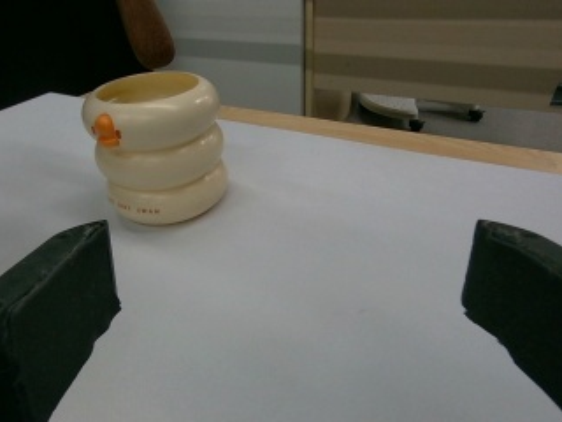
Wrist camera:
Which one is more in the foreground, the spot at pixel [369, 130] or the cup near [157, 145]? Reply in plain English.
Looks like the cup near [157, 145].
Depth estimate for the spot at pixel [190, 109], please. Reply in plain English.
Roughly 261 millimeters from the viewpoint.
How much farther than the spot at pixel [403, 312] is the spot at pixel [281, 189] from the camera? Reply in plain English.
It's 117 millimeters deeper.
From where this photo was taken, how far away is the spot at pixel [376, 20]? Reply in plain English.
Roughly 1291 millimeters.
